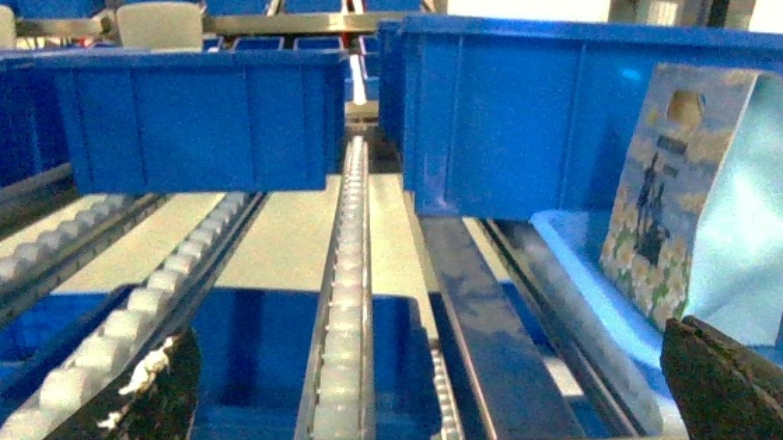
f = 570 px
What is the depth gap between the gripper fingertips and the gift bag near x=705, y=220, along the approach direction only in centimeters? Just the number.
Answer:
17.9
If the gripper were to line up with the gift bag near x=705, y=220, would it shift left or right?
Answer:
right
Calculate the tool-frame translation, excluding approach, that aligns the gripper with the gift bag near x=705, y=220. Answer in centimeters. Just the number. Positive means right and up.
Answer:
(16.0, -8.6)
